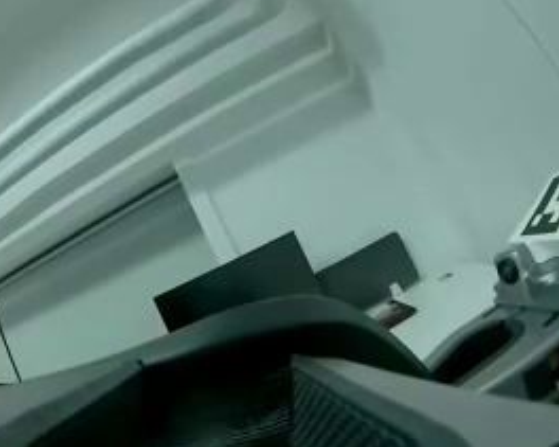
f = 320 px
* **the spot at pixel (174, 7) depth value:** 4.9 feet
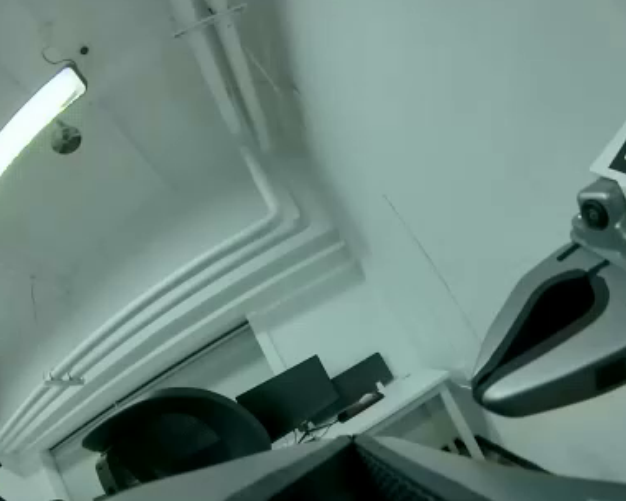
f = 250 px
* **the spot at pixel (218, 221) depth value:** 7.4 feet
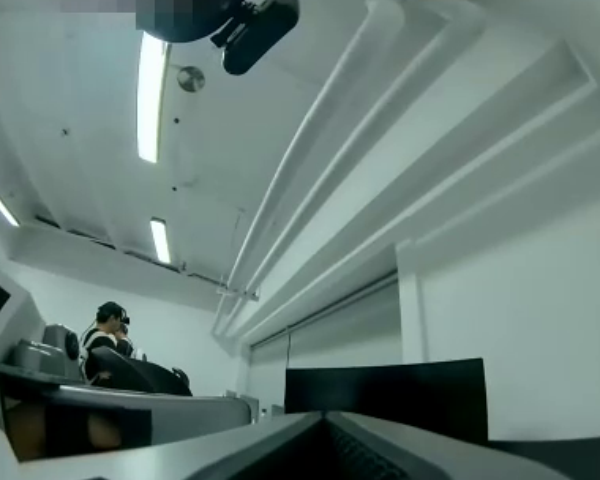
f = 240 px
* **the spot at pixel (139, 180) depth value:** 10.0 feet
